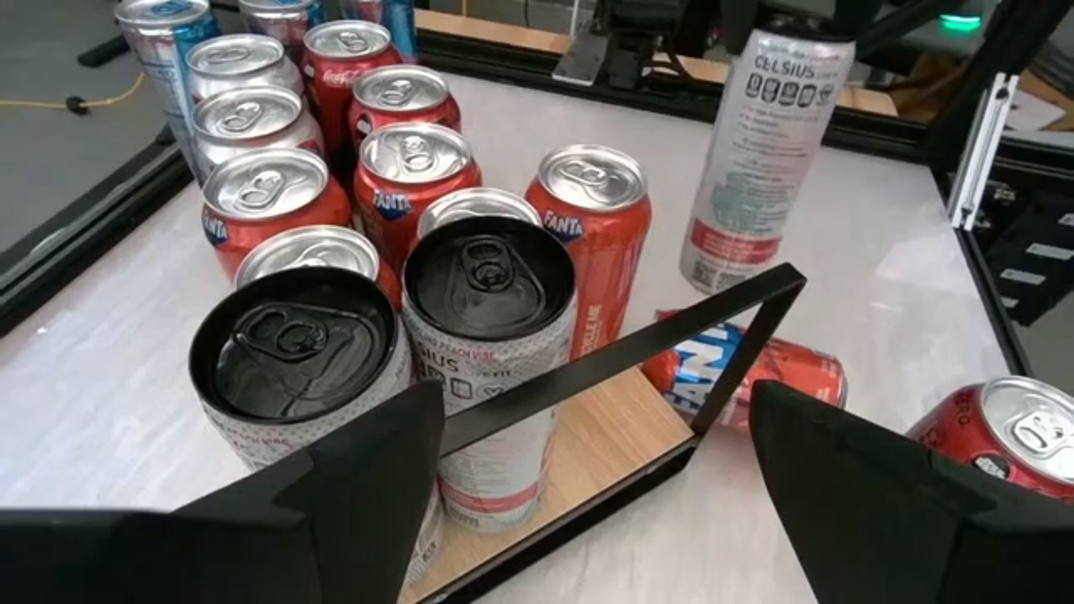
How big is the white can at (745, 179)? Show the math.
Physical span ≈ 15.1 cm
Endpoints: (702, 291), (801, 39)
Span in pixels = sqrt((801 - 702)^2 + (291 - 39)^2) = 271 px
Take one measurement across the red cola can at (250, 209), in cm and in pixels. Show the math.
Physical span ≈ 5.8 cm
Endpoints: (205, 230), (328, 174)
Span in pixels = sqrt((328 - 205)^2 + (230 - 174)^2) = 135 px
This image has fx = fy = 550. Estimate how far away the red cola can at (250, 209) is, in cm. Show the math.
Depth = focal length * physical span / span in pixels = 550 * 5.8 / 135 = 23.6 cm
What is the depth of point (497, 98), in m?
0.634
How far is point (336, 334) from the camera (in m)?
0.151
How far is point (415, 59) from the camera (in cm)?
42.5
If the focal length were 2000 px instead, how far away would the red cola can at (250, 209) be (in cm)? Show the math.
Depth = focal length * physical span / span in pixels = 2000 * 5.8 / 135 = 85.9 cm
